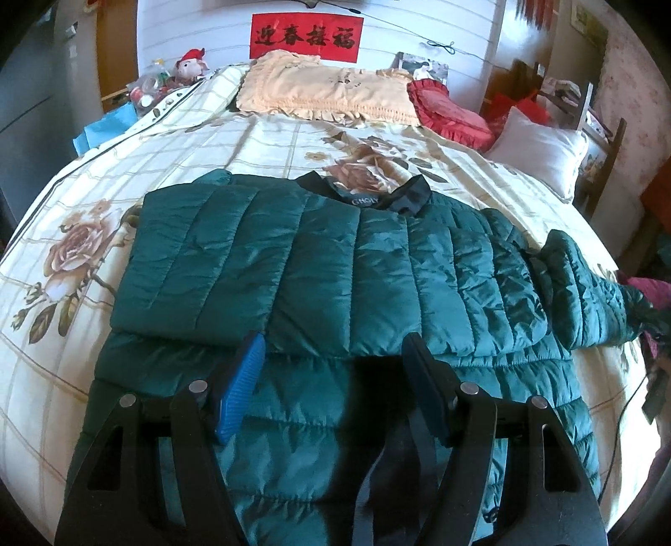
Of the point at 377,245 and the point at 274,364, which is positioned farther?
the point at 377,245

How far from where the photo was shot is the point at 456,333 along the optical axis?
0.166 metres

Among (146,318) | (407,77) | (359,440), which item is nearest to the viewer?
(359,440)

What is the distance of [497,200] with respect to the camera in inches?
14.90

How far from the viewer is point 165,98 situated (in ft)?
2.059

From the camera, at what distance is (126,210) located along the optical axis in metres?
0.294

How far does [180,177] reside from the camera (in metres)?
0.351

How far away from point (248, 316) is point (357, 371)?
79 millimetres

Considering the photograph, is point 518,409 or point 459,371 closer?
point 518,409

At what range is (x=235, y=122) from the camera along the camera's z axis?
0.561 metres

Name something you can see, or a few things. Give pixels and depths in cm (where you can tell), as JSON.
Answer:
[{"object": "dark green quilted jacket", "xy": [336, 273], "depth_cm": 18.2}, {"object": "cream floral cover", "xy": [84, 235]}, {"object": "peach pillow", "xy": [327, 88], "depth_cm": 73.6}, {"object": "red cushion", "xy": [449, 109], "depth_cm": 75.6}, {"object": "white pillow", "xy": [541, 151]}]

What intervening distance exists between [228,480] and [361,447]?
0.080 metres

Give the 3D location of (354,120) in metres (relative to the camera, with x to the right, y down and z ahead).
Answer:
(0.075, -0.524, 0.763)

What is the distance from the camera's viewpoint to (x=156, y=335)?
15.2 cm

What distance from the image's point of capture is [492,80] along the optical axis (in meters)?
0.796

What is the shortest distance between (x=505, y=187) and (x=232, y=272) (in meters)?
0.569

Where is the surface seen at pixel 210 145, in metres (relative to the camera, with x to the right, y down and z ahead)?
(-0.250, -0.266, 0.442)

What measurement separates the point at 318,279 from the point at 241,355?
0.308 feet
